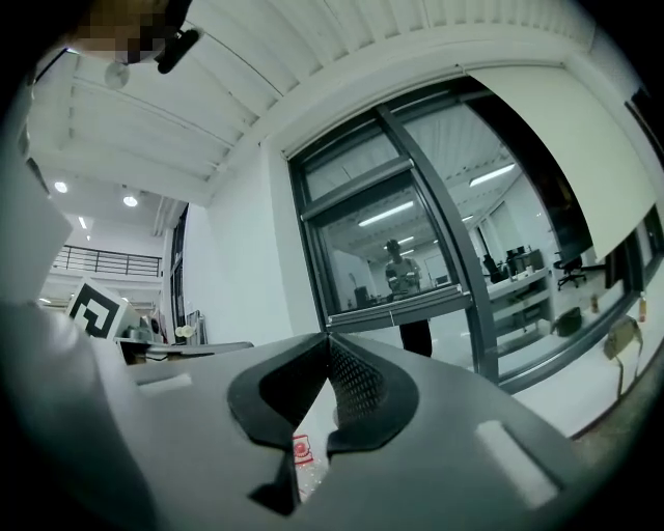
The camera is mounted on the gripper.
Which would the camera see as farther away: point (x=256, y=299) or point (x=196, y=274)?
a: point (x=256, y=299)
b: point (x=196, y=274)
b: point (x=196, y=274)
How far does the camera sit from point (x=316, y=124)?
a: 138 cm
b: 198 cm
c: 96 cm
c: 96 cm
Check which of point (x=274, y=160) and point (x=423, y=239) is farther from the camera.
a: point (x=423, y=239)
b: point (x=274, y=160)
b: point (x=274, y=160)
